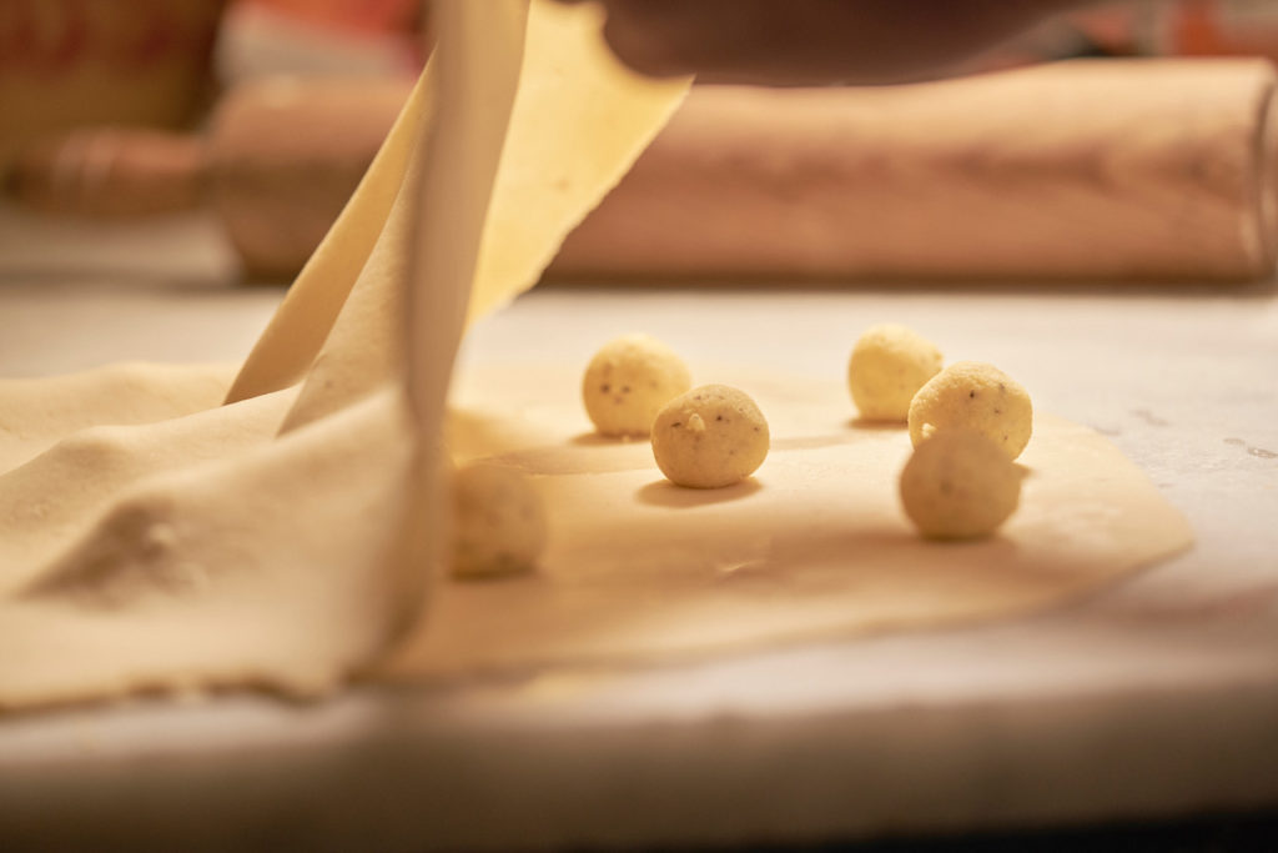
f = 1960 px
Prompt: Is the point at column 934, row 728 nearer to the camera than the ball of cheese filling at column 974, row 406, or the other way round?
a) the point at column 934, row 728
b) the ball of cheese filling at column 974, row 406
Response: a

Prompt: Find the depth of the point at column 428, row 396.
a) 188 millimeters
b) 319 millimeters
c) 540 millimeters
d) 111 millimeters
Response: b

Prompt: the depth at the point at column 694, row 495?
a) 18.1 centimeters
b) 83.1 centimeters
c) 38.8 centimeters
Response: c

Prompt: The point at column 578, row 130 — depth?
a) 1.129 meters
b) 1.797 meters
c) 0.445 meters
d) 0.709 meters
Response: c

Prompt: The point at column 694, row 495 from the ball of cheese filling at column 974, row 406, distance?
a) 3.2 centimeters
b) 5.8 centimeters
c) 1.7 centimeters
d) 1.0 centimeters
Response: b

